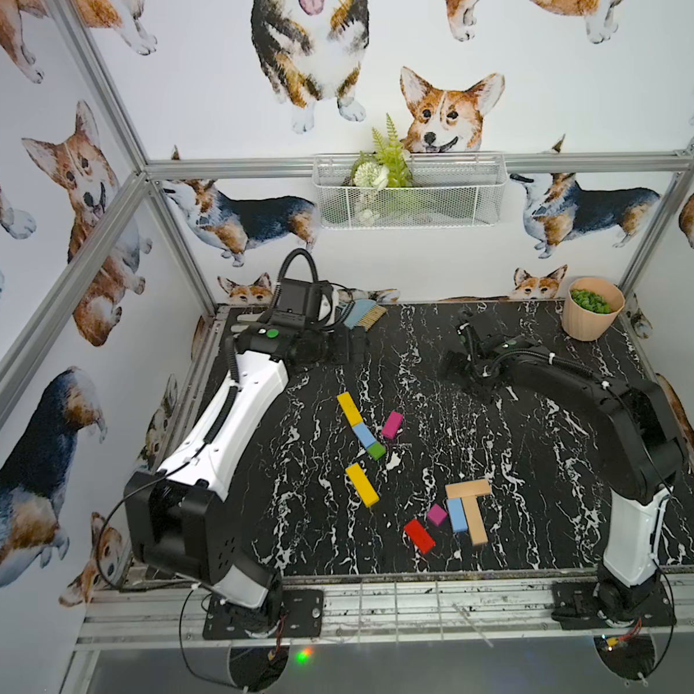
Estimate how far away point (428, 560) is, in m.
0.812
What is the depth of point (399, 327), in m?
1.192
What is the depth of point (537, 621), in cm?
74.7
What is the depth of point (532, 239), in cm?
112.5
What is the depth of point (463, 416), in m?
1.011
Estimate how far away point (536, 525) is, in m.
0.854
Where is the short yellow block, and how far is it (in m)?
(346, 403), 1.026 m
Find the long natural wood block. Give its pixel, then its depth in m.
(465, 489), 0.904 m
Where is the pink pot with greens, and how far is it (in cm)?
(591, 305), 107.4 cm
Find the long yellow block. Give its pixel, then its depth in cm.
(365, 490), 89.2 cm
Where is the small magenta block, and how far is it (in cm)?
(437, 514), 86.1 cm
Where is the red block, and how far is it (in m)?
(421, 537), 0.834 m
